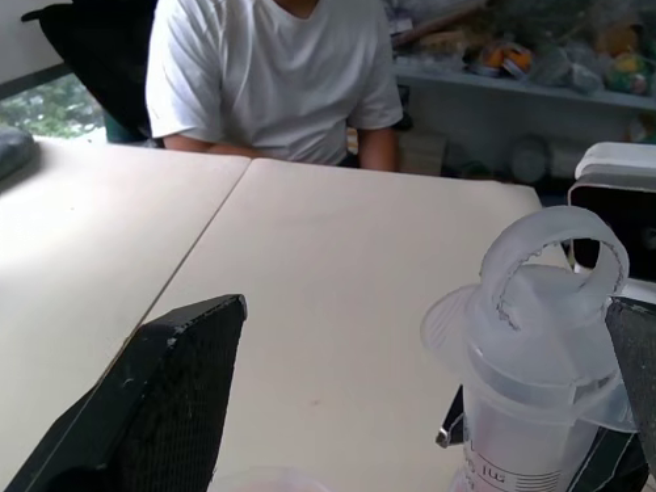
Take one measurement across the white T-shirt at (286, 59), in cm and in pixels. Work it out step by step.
Actual span ≈ 46.8 cm
Opposite edges: (148, 49), (393, 68)
Span in the image = √((393 − 148)² + (68 − 49)²) = 246 px
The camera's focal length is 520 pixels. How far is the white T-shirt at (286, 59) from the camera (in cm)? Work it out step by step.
Depth = focal length × actual span / span in the image = 520 × 46.8 / 246 = 98.9 cm
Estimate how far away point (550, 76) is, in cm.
143.0
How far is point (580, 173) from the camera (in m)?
0.197
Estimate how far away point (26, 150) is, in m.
0.625
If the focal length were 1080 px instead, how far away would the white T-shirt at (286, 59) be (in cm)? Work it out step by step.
Depth = focal length × actual span / span in the image = 1080 × 46.8 / 246 = 205.5 cm
